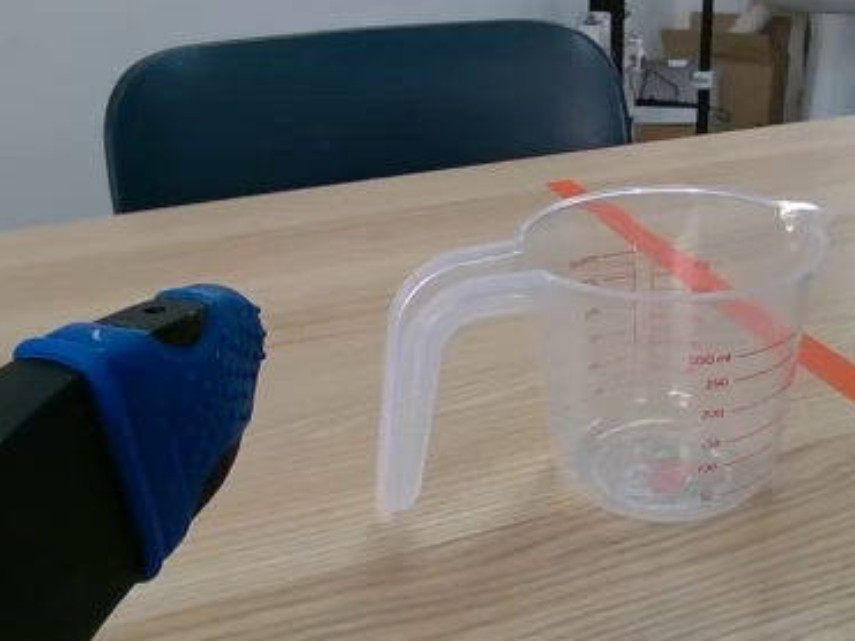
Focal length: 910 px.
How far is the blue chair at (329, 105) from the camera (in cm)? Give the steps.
Actual span ~ 39.8 cm
Edges: (104, 137), (618, 65)
Apparent span = sqrt((618 - 104)**2 + (137 - 65)**2) = 519 px
Distance from the camera = focal length * actual span / apparent span = 910 * 39.8 / 519 = 69.8 cm
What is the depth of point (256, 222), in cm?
56.9
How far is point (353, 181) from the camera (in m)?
0.697
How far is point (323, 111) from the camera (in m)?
0.684
